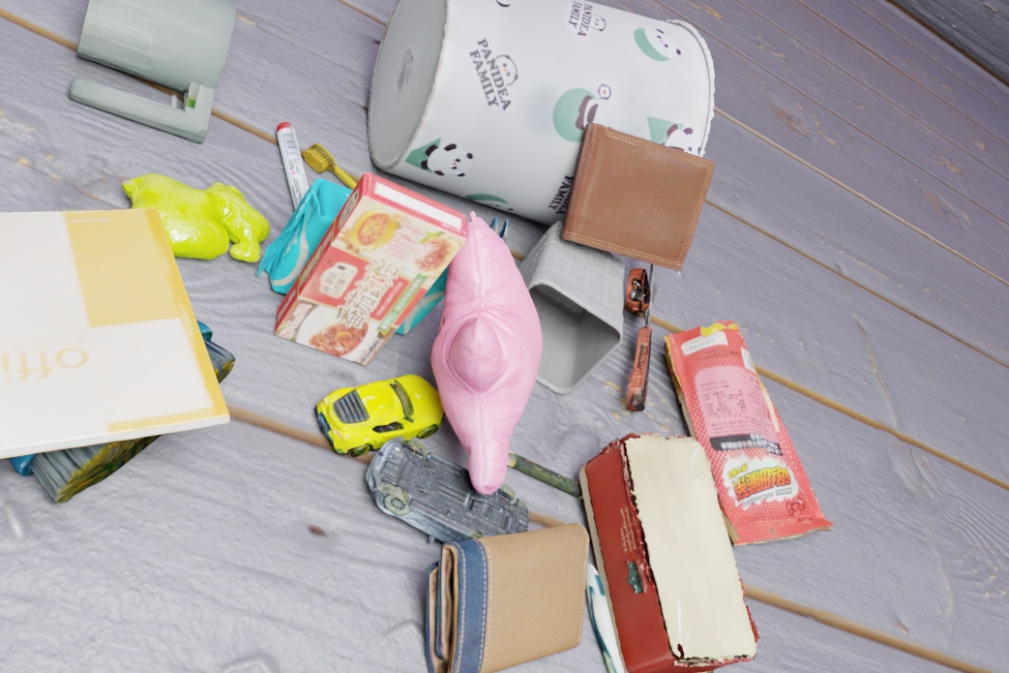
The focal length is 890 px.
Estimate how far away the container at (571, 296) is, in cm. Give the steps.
Edge pixels: (559, 221), (584, 378)
True size parallel to the image plane ≈ 13.8 cm
Size in the image = √((584 - 559)² + (378 - 221)²) = 159 px
Depth = focal length × true size / size in the image = 890 × 13.8 / 159 = 77.2 cm
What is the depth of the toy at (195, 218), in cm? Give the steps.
Edge pixels: (130, 205), (269, 226)
True size parallel to the image plane ≈ 10.2 cm
Size in the image = √((269 - 130)² + (226 - 205)²) = 141 px
Depth = focal length × true size / size in the image = 890 × 10.2 / 141 = 64.4 cm
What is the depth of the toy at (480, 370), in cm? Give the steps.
Edge pixels: (471, 213), (487, 494)
True size parallel to the image plane ≈ 20.0 cm
Size in the image = √((487 - 471)² + (494 - 213)²) = 281 px
Depth = focal length × true size / size in the image = 890 × 20.0 / 281 = 63.3 cm
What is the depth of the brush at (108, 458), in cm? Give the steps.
Edge pixels: (39, 484), (226, 349)
True size parallel to the image plane ≈ 13.3 cm
Size in the image = √((226 - 39)² + (484 - 349)²) = 231 px
Depth = focal length × true size / size in the image = 890 × 13.3 / 231 = 51.2 cm
